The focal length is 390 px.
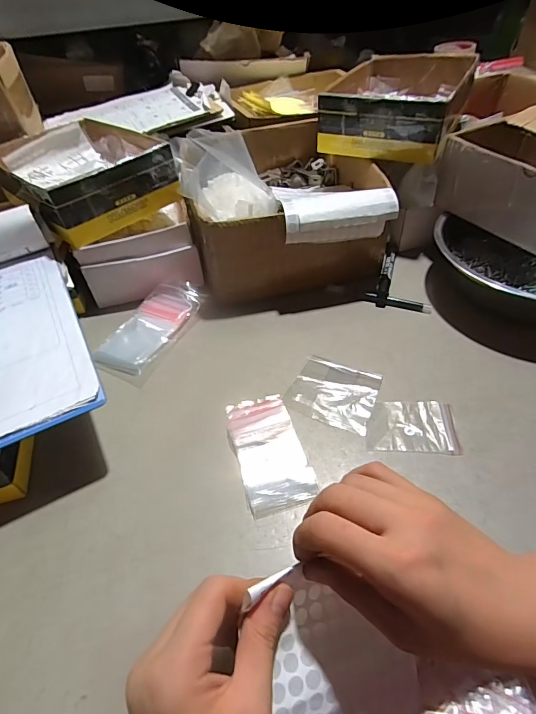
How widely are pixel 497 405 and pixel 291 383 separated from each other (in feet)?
0.71

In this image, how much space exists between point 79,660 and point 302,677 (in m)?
0.16

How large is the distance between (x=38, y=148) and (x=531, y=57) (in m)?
1.22

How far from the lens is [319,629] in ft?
0.86

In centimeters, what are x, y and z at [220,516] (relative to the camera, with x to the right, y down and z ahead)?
(-4.1, 13.8, 34.2)

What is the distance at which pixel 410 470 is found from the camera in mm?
363

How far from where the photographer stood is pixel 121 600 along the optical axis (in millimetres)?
301

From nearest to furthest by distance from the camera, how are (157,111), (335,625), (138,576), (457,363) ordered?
(335,625) → (138,576) → (457,363) → (157,111)

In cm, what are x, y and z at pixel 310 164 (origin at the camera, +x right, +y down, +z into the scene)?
(7.9, -36.1, 73.7)

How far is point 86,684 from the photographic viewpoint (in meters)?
0.27

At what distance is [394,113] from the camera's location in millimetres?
529

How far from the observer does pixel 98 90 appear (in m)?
0.93

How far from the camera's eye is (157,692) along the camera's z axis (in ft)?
0.63

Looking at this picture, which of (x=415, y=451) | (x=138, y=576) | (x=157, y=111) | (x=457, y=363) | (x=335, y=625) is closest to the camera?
(x=335, y=625)

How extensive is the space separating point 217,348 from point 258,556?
0.804 ft

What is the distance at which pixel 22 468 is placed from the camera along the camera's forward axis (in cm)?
37.7

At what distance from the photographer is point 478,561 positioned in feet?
0.68

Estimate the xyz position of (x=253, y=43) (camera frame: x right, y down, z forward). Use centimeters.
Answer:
(-3.3, -73.7, 92.6)

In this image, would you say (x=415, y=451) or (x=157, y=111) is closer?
(x=415, y=451)

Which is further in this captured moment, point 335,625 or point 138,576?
point 138,576

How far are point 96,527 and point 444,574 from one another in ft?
0.92

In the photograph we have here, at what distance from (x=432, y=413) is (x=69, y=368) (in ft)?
1.18

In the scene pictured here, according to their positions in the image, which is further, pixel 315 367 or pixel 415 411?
pixel 315 367
